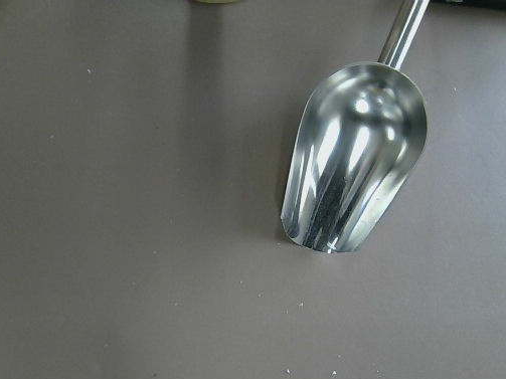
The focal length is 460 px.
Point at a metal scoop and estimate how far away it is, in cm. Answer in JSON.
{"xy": [363, 125], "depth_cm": 35.9}
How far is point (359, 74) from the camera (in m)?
0.344
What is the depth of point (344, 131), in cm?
35.6
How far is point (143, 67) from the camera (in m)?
0.360
